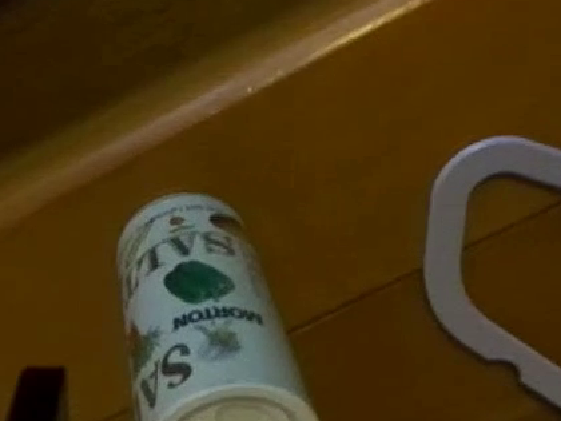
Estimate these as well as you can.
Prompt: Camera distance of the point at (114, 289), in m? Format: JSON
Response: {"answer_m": 0.295}

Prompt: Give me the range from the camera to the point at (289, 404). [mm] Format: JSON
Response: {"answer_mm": 208}

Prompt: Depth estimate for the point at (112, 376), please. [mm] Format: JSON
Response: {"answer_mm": 309}

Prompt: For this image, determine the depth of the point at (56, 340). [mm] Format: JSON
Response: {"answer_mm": 299}

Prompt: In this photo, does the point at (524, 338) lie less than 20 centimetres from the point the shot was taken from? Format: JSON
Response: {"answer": false}

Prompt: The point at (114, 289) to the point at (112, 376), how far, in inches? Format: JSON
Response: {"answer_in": 1.3}

